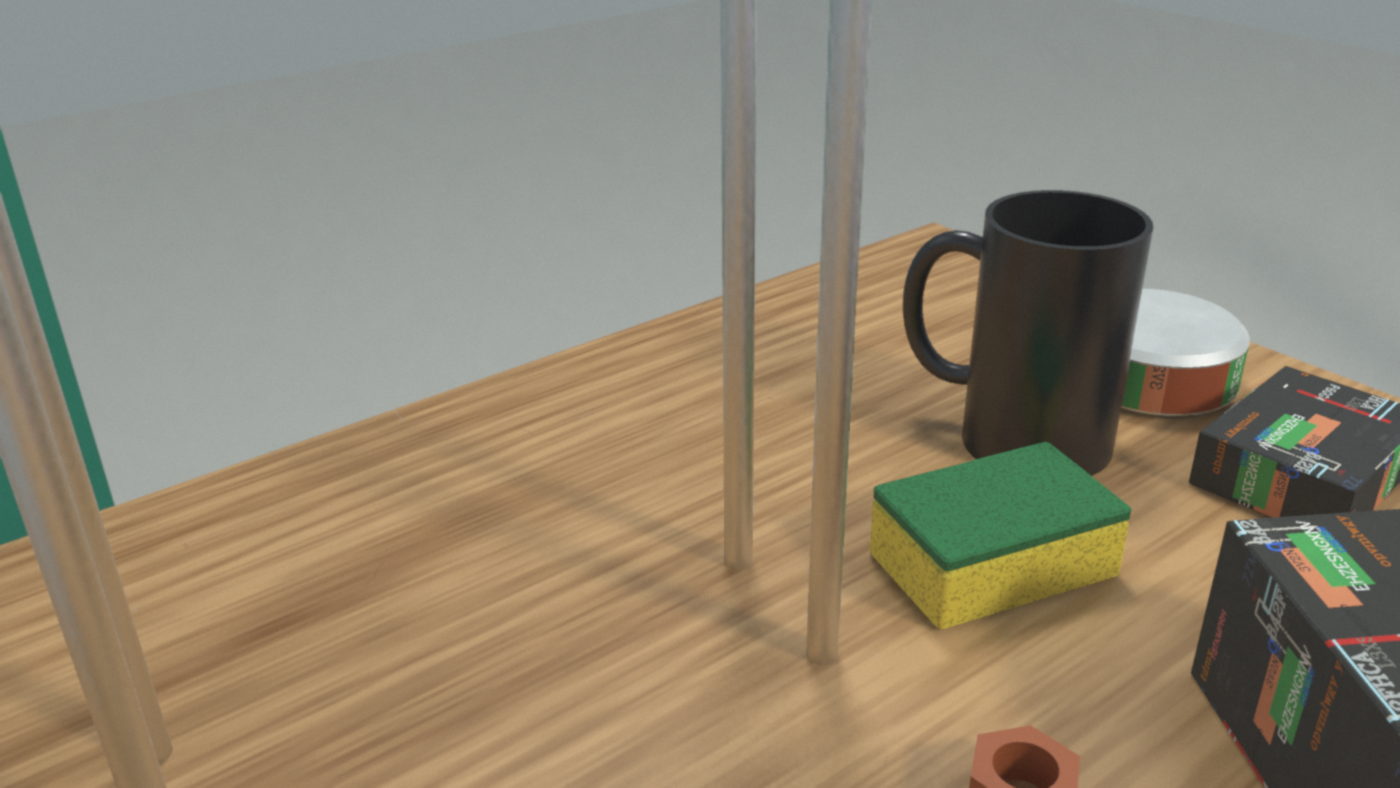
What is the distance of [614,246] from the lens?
311.1 centimetres

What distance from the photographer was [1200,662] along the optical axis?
43.6cm

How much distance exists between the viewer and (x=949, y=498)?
19.09 inches

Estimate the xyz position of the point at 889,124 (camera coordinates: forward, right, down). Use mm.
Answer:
(3973, 615, -874)

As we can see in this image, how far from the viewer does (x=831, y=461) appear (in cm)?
40.8

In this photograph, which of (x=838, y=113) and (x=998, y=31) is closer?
(x=838, y=113)

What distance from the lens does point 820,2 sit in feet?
18.389

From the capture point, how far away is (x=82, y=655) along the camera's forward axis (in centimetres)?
31.4

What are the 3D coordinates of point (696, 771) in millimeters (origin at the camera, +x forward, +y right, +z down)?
(408, -1, 126)

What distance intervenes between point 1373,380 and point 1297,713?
7.797ft

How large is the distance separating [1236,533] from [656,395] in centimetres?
30.5

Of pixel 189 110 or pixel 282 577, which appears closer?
pixel 282 577

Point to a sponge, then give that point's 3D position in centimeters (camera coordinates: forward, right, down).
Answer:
(997, 533), at (46.4, 11.3, 5.3)

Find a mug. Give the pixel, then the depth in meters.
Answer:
(1043, 321), 0.519 meters

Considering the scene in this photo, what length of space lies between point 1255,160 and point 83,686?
3.827 meters

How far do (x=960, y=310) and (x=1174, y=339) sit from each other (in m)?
0.141

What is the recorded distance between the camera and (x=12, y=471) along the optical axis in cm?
28.7

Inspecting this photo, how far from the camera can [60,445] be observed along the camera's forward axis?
0.353 meters

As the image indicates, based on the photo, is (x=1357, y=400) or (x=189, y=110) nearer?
(x=1357, y=400)
